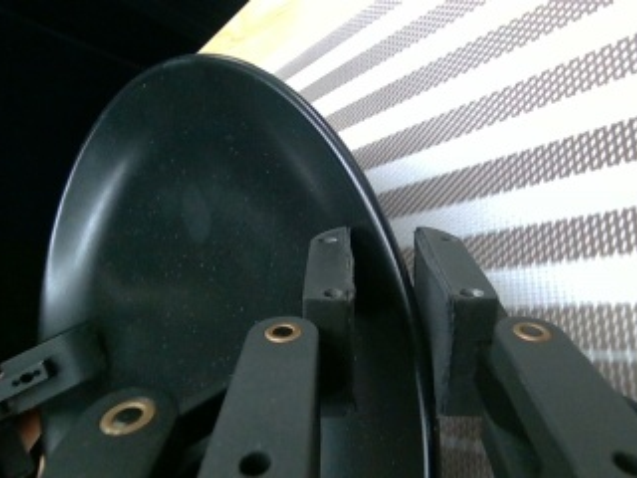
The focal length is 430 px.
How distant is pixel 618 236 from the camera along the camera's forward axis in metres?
0.101

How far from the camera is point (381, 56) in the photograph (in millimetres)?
179

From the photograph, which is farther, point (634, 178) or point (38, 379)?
point (38, 379)

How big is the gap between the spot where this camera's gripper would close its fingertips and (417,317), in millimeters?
27

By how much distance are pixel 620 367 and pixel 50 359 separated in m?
0.215

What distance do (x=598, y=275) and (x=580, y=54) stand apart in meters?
0.062

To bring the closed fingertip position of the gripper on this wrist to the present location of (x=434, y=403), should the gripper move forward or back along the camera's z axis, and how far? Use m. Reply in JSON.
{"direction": "back", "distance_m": 0.032}

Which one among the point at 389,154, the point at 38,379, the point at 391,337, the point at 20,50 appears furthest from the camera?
the point at 20,50

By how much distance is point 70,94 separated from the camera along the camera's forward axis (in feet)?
3.561

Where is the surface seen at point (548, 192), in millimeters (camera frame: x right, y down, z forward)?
(64, -13, 116)

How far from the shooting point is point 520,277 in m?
0.118

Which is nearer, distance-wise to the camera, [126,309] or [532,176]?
[532,176]

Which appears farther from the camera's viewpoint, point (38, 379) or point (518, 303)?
point (38, 379)

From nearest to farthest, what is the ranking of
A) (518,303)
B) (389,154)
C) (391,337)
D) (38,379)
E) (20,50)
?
1. (391,337)
2. (518,303)
3. (389,154)
4. (38,379)
5. (20,50)

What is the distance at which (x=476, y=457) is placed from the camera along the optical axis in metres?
0.115

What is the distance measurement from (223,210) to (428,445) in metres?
0.114

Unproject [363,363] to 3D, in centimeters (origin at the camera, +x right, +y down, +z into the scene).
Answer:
(1.1, 2.9, 9.9)

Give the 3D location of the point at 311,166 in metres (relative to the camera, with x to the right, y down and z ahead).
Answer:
(-0.002, -0.019, 0.116)

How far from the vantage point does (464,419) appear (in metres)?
0.123

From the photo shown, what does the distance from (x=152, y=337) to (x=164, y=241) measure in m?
0.042

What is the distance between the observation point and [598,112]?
0.359 feet

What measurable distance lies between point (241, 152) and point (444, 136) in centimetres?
7.1

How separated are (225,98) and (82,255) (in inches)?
4.72

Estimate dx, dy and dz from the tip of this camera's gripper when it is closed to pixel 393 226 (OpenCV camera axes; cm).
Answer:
(1.1, -1.3, 4.6)

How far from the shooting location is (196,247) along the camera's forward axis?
177 millimetres

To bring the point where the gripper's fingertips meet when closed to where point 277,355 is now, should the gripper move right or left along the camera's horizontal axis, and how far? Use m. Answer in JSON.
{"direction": "left", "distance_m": 0.022}

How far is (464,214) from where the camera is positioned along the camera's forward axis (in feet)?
0.444
